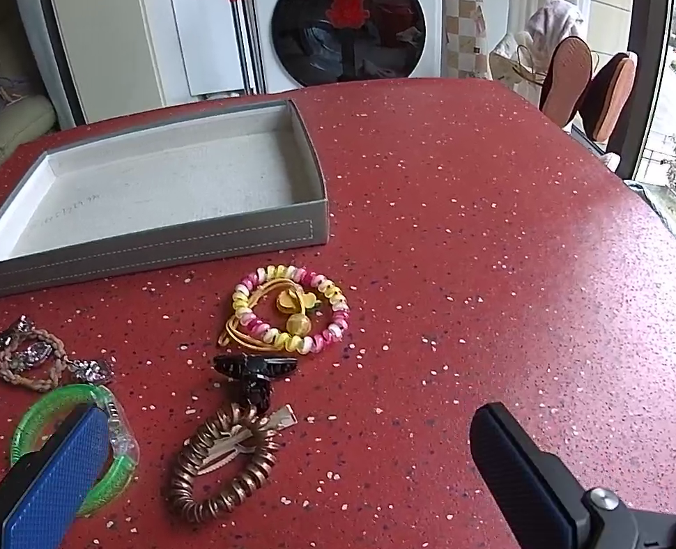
The grey tray at (x=153, y=248) nearer to the lens than the surface at (x=381, y=168)?
Answer: yes
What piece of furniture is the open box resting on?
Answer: Table
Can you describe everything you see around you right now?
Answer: I see a red speckled table with an open, shallow grey box on it and several hair and wrist accessories in front of the box, including a beaded bracelet, a green bangle, a black clip and a brown coiled hair tie. My two gripper fingers are visible at the bottom of the view. Behind the table are a front-loading machine with a round dark door and, to the right, a pair of shoe soles near a window.
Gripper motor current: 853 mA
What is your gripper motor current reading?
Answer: My gripper motor current reads 853 mA.
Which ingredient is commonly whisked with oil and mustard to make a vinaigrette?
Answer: Vinegar
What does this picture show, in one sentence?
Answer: It shows a red speckled table with an empty grey box and a few bracelets and hair accessories, seen from between two gripper fingers.
